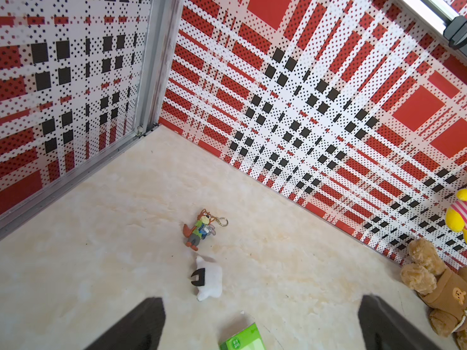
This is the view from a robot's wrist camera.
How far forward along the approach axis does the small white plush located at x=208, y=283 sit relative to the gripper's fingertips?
about 0.164 m
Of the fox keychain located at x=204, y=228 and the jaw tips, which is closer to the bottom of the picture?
the jaw tips
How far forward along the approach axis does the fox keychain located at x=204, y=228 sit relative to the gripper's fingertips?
about 0.254 m
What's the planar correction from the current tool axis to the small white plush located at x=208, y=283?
left by 0.078 m, down by 0.180 m
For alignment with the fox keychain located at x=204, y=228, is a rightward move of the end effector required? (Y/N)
N
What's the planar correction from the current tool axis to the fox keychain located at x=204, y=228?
left by 0.102 m, down by 0.151 m
